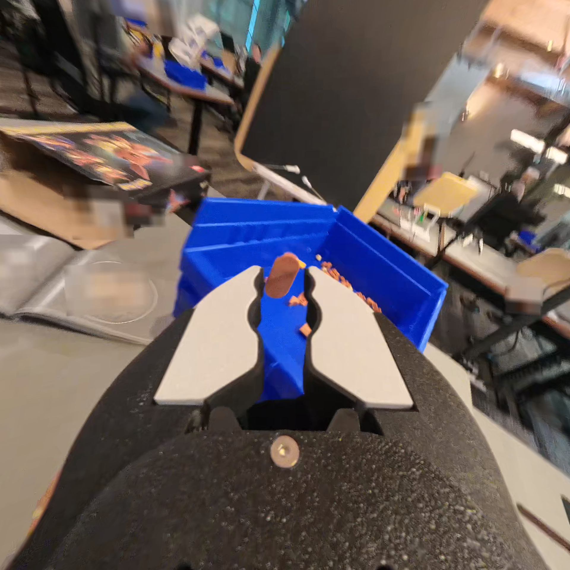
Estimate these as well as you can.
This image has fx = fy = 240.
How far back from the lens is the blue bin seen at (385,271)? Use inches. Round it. 15 in.
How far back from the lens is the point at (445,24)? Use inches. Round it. 16 in.
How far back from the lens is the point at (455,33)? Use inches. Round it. 16 in.
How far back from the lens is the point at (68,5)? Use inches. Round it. 56 in.
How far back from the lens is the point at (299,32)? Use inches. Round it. 17 in.
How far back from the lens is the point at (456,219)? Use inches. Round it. 74 in.
